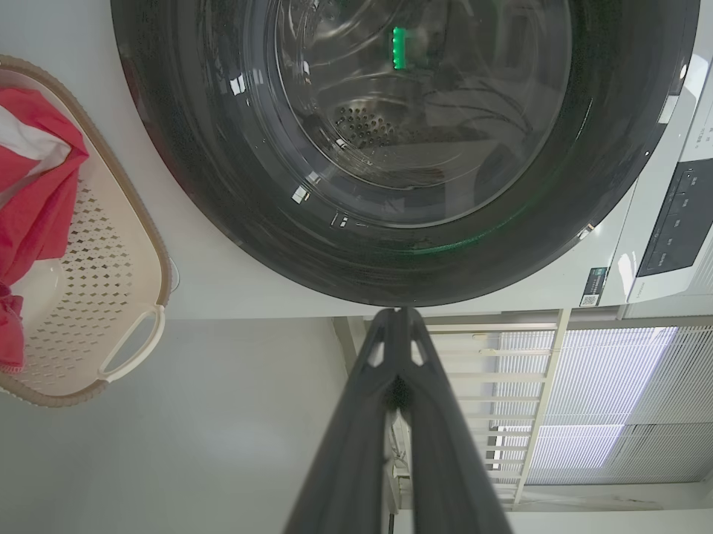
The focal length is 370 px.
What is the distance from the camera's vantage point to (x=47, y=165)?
0.353 meters

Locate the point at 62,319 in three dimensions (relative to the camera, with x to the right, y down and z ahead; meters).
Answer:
(-0.346, 0.062, 0.456)

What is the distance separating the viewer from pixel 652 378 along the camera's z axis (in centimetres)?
154.1

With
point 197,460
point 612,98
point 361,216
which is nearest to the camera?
point 612,98

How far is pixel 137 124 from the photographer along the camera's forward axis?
1.294 ft

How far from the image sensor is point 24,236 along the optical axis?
36.7 cm

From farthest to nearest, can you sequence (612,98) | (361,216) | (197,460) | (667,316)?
(667,316) > (197,460) > (361,216) > (612,98)

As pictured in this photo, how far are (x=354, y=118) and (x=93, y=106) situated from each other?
26.9 cm

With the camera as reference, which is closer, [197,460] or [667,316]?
[197,460]

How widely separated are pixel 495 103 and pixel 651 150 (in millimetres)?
148

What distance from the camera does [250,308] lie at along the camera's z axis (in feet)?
1.781

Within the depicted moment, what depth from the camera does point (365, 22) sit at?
1.126ft

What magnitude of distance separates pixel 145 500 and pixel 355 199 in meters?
0.588

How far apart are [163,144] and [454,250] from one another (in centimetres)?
31.2

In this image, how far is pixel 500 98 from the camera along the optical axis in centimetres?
33.1

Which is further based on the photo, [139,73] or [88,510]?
[88,510]

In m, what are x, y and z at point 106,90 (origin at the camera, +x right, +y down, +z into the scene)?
(-0.250, -0.178, 0.377)

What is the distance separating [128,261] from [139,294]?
0.145 ft

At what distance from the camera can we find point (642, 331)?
4.653 ft

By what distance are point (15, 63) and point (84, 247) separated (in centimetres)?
22.0

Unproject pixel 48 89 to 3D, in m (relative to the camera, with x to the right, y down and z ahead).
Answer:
(-0.283, -0.164, 0.345)

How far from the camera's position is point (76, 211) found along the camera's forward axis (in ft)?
1.483

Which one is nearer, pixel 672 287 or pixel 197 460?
pixel 672 287
